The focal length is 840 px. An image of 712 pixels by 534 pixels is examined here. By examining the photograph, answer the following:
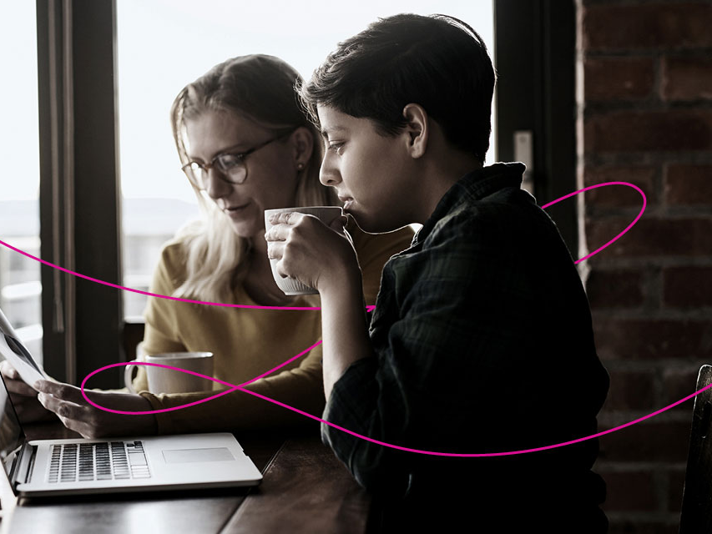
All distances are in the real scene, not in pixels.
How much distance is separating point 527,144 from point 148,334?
86 centimetres

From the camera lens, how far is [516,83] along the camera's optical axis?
178 cm

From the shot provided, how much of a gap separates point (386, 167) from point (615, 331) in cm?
80

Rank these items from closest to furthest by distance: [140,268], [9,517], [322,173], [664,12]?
[9,517], [322,173], [664,12], [140,268]

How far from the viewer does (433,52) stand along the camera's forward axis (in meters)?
0.95

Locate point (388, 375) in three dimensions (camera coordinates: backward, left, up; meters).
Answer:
(-0.81, -0.03, -0.10)

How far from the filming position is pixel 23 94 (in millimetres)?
1758

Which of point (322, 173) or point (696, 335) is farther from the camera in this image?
point (696, 335)

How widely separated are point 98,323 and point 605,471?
110 cm

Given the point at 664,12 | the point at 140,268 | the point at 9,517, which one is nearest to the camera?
the point at 9,517

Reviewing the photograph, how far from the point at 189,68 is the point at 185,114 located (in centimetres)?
39

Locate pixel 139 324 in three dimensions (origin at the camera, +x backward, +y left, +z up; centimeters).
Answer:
(-163, 42, -11)

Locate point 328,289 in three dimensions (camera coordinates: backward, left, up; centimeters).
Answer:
(-89, 3, -2)

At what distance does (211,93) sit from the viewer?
1.49 m

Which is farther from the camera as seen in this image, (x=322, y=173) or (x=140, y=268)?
(x=140, y=268)

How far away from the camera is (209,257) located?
1.59m

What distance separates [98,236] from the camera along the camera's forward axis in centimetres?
185

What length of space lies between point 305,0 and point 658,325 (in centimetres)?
101

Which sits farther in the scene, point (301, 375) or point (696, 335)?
point (696, 335)

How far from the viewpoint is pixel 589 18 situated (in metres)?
1.58

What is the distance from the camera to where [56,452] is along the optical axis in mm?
960

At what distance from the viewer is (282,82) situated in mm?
1517

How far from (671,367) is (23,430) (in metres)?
1.14
